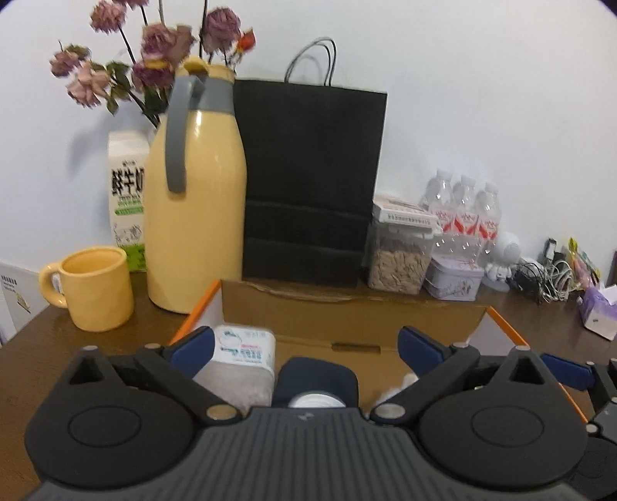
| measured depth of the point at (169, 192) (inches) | 11.3 |
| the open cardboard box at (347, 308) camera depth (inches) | 12.0 |
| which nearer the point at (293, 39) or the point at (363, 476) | point at (363, 476) |
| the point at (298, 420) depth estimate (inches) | 2.3 |
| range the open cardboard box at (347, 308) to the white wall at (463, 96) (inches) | 20.5 |
